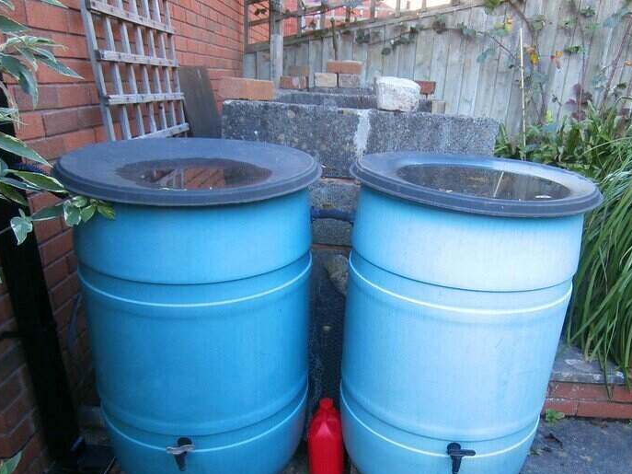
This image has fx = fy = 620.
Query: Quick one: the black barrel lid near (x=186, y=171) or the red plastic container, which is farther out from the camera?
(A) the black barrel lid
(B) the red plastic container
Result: B
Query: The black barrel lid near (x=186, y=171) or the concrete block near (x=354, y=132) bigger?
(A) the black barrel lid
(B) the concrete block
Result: B
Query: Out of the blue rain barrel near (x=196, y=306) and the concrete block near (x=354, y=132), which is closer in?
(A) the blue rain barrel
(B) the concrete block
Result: A
